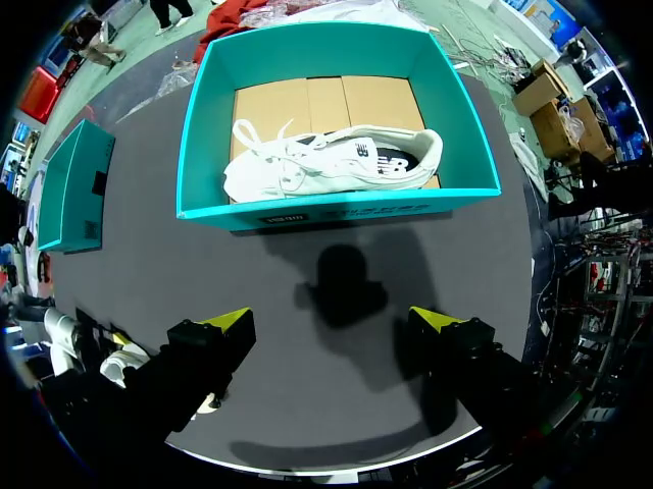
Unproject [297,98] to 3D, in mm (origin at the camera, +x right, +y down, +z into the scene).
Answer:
(-62, -248, 334)

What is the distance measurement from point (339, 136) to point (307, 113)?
0.147 meters

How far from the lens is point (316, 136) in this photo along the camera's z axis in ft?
0.839

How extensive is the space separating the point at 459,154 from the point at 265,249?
32.6cm

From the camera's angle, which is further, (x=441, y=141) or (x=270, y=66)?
(x=270, y=66)

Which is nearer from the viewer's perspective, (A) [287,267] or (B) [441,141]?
(B) [441,141]

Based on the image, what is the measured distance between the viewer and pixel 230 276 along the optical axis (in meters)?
0.313

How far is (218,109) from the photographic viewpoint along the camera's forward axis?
267mm

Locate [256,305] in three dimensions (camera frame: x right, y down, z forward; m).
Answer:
(-0.117, 0.110, 0.312)

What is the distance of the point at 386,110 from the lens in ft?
1.116

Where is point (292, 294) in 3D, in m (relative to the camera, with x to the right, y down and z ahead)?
(-0.059, 0.091, 0.316)

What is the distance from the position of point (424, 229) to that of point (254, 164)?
0.906 ft

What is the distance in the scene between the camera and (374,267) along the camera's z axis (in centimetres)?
32.4

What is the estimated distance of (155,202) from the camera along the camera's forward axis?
1.035 feet

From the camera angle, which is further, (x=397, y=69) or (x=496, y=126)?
(x=496, y=126)

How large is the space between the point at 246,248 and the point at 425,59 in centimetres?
45.1

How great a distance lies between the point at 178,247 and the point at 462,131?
49.2 centimetres

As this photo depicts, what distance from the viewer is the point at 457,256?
0.332 metres

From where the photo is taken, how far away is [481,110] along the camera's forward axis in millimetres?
364

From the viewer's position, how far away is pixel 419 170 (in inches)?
8.94

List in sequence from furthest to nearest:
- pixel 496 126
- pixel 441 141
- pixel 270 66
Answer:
pixel 496 126, pixel 270 66, pixel 441 141

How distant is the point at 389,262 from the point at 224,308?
0.274m

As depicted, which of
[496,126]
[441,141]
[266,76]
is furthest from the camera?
[496,126]
